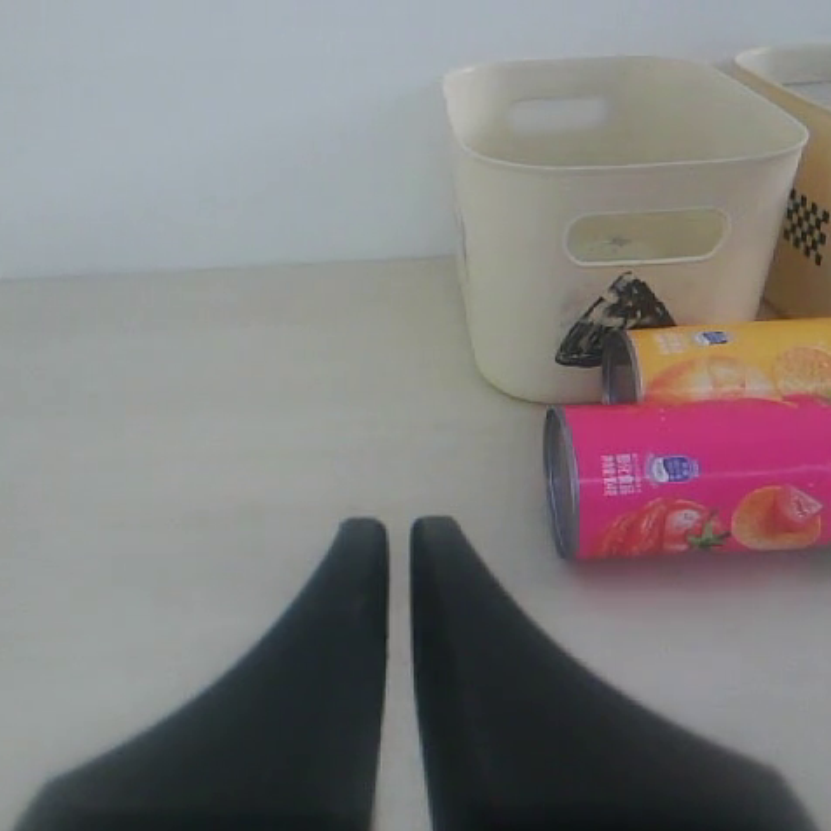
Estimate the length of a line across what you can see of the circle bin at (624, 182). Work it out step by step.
Real span ≈ 16.1 cm
Edge pixels: (462, 239), (782, 212)
Span in the image = √((782 - 462)² + (239 - 212)²) = 321 px
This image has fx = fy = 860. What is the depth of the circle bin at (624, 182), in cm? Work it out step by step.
Distance = focal length × real span / span in the image = 860 × 16.1 / 321 = 43.1 cm
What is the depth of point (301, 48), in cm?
59.8
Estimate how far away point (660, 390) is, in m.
0.40
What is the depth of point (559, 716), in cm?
6.6
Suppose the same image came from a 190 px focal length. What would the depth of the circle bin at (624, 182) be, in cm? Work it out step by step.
Distance = focal length × real span / span in the image = 190 × 16.1 / 321 = 9.5 cm
